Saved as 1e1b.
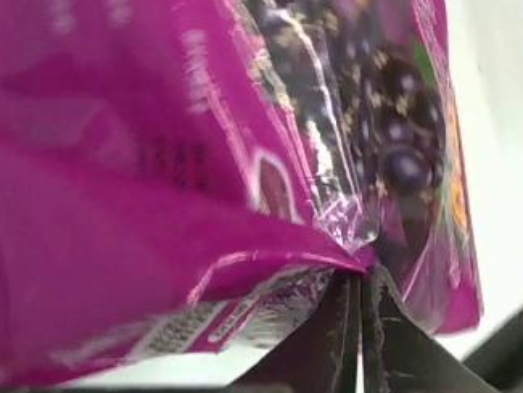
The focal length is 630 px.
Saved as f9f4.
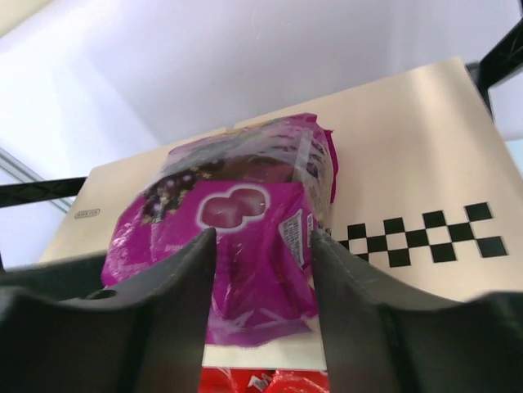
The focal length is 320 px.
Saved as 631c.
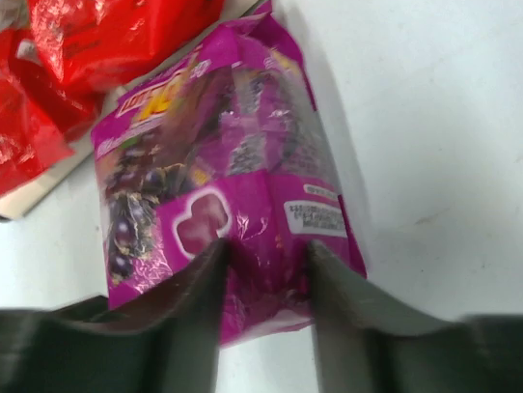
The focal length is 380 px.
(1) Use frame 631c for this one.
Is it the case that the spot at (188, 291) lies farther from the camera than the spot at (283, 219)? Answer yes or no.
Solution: no
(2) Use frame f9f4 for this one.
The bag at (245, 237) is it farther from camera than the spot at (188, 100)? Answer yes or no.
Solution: no
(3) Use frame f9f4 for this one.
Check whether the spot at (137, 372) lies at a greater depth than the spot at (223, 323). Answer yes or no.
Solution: no
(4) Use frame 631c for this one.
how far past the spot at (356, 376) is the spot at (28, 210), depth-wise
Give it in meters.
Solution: Depth difference is 0.344 m.
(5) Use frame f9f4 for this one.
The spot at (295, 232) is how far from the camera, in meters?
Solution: About 0.157 m.
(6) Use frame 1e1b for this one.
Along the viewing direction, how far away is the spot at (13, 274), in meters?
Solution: About 0.111 m from the camera.
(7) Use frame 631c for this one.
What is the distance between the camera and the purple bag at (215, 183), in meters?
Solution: Its depth is about 0.152 m.
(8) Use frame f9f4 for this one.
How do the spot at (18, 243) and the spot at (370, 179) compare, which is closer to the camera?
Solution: The spot at (370, 179) is closer to the camera.
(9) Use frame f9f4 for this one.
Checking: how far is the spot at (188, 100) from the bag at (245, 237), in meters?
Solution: Around 0.422 m.
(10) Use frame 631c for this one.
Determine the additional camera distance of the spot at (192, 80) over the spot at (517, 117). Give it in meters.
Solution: 0.029 m, approximately.
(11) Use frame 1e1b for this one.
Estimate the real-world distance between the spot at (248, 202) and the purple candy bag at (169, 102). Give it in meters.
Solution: Around 0.022 m.
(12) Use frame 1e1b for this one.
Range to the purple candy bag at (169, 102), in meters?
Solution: About 0.115 m.
